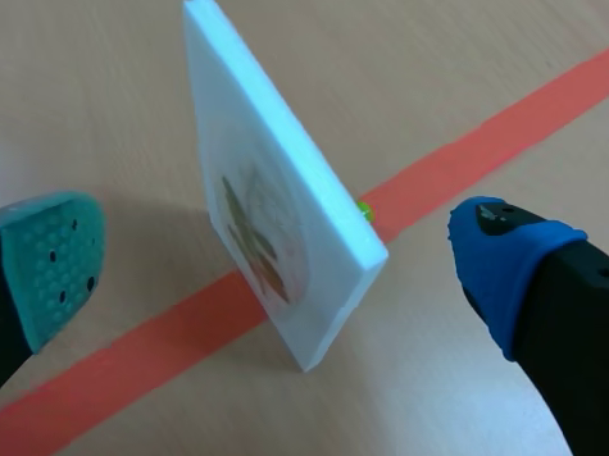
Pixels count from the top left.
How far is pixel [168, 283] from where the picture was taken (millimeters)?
173 mm
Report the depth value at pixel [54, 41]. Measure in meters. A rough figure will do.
0.21 m
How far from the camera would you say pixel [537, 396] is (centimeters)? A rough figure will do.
17 cm
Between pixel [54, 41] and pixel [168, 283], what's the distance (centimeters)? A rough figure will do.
12 cm
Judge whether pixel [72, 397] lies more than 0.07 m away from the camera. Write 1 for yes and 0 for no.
1
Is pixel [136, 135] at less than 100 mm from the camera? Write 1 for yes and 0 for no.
0
